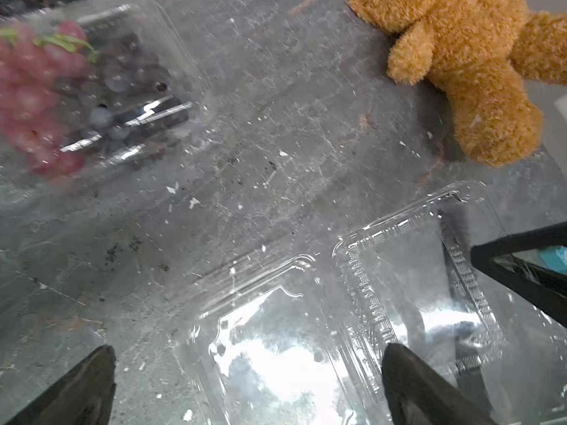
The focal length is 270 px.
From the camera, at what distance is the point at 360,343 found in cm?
27.5

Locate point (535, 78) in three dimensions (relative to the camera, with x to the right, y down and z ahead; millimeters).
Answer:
(287, -145, 355)

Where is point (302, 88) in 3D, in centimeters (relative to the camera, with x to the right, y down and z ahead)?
(2.1, -13.9, 33.5)

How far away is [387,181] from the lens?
1.109ft

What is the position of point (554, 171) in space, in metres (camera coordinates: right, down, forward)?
(0.371, -0.053, 0.432)

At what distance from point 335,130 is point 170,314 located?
0.844 feet

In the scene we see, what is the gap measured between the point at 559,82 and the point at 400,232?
0.776ft

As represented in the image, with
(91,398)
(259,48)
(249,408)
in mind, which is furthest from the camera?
(259,48)

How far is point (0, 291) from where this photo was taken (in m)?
0.189

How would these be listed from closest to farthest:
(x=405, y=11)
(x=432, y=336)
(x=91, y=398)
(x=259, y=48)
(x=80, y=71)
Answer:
(x=91, y=398), (x=80, y=71), (x=432, y=336), (x=259, y=48), (x=405, y=11)

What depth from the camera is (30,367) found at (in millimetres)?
185

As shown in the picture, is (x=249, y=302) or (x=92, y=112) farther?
(x=249, y=302)

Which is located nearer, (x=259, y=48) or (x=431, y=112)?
(x=259, y=48)

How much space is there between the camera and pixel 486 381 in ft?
1.004

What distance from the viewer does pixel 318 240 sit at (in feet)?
0.949

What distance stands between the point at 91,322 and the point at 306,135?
0.271 meters

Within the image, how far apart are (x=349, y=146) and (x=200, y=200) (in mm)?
183

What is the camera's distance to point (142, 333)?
0.215 meters

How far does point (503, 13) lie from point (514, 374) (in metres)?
0.366

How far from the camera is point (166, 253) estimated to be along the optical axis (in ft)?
0.778

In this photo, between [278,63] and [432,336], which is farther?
[278,63]

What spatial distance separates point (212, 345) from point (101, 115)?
0.195 m

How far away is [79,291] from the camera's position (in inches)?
8.16
